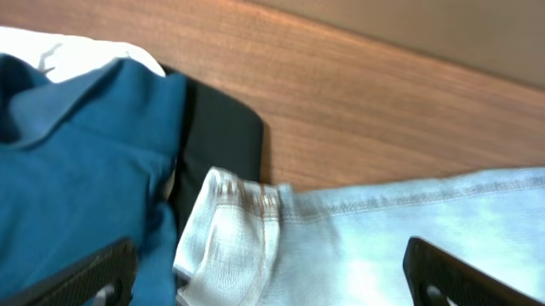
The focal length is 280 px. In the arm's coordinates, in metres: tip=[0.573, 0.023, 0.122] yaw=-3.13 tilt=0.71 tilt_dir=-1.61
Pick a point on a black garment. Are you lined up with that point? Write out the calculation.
Black garment: at (222, 130)
Where the gripper would land if lowered straight down: (264, 237)
Offset right in the image ≈ -0.035 m
Offset up in the image ≈ 0.081 m
Image right, in the arm's axes = (cos(yaw), sin(yaw)) = (cos(-3.13), sin(-3.13)) = (-1.000, -0.012)
Image up, in the arm's axes = (-sin(yaw), cos(yaw)) = (0.012, -1.000)
Move = offset right × image right + offset up × image up = -0.035 × (-1.000, -0.012) + 0.081 × (0.012, -1.000) = (0.036, -0.081) m
Target = tip + move = (0.573, 0.023) + (0.036, -0.081) = (0.609, -0.058) m
Length of the move = √(0.036² + (-0.081)²) = 0.089 m
Lined up (within 0.02 m)? 0.089 ≥ 0.02, so no
